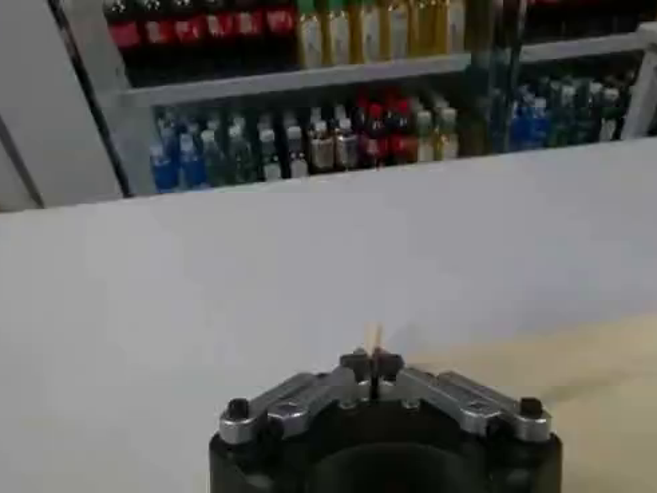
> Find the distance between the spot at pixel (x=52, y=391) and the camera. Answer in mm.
I'd estimate 257 mm.
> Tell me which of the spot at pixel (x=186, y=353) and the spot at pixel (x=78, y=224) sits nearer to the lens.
The spot at pixel (x=186, y=353) is closest.
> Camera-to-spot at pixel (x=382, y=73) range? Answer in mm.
Close to 1119 mm.
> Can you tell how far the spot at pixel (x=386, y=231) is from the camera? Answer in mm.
The depth is 363 mm.
